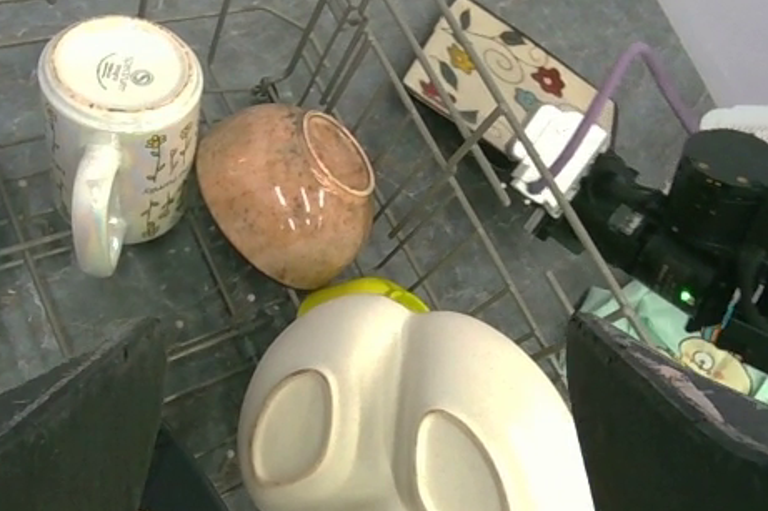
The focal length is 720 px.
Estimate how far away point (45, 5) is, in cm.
56.2
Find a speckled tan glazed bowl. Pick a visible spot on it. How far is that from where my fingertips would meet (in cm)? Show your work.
Where the fingertips would meet: pixel (363, 328), depth ≈ 14.9 cm
Speckled tan glazed bowl: pixel (280, 162), depth ≈ 42.8 cm
Ahead = object depth - fingertip depth = 42.8 - 14.9 = 27.9 cm
Right of the fingertips ≈ -5.3 cm
Down from the fingertips ≈ -6.4 cm
Distance = sqrt(ahead^2 + right^2 + down^2) = sqrt(27.9^2 + (-5.3)^2 + (-6.4)^2) = 29.1 cm
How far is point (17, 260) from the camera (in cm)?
47.5
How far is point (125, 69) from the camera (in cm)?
39.3
